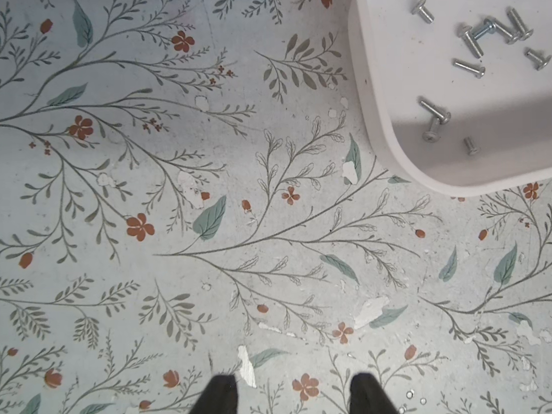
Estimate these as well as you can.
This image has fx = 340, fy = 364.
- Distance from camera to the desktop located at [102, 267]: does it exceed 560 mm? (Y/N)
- N
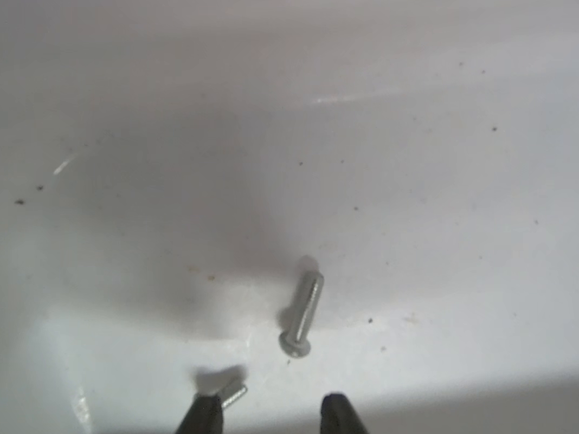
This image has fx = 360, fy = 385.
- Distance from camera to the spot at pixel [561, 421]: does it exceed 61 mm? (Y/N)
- Y
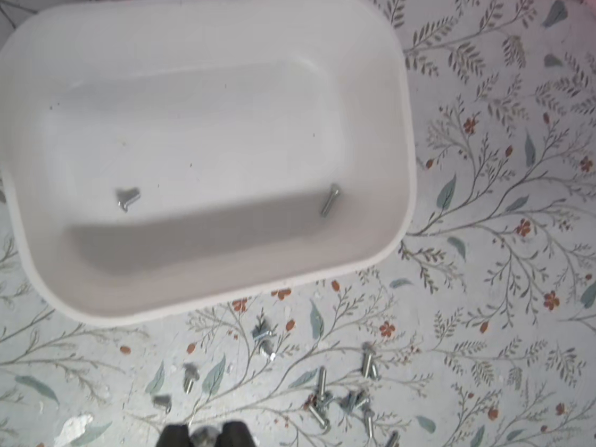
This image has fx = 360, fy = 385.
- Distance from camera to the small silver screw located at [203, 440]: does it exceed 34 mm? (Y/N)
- Y
